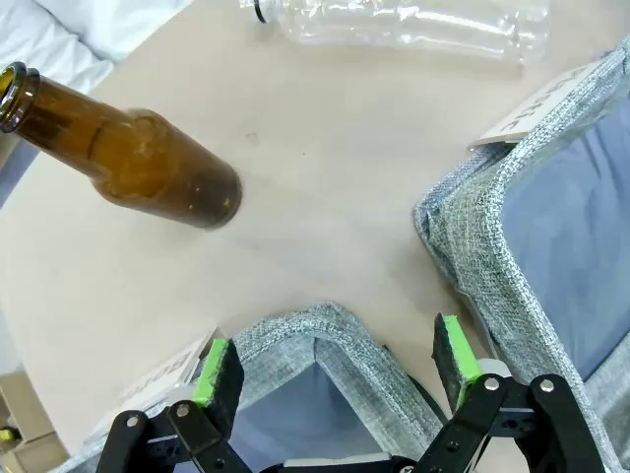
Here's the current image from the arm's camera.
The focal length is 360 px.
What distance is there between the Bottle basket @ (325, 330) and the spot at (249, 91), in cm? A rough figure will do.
20
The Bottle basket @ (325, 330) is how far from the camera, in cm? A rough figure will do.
18
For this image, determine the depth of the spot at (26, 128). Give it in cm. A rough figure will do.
11
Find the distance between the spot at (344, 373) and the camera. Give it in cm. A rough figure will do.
23
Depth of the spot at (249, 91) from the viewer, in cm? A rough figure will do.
27
